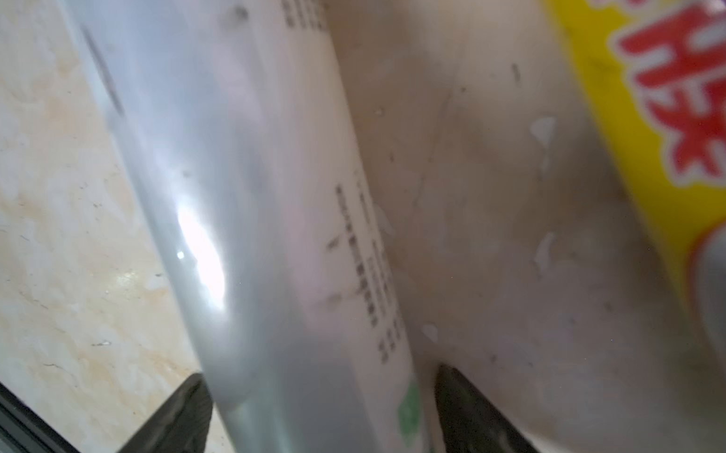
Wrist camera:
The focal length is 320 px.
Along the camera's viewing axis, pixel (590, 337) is 0.089m out.
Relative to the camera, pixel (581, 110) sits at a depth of 0.073m.
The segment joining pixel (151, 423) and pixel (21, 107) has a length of 0.139m.
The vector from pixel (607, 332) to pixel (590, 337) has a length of 0.004m.
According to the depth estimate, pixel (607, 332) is 0.088m from the camera.
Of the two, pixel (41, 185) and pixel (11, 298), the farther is pixel (11, 298).
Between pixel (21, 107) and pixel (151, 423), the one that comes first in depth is pixel (151, 423).
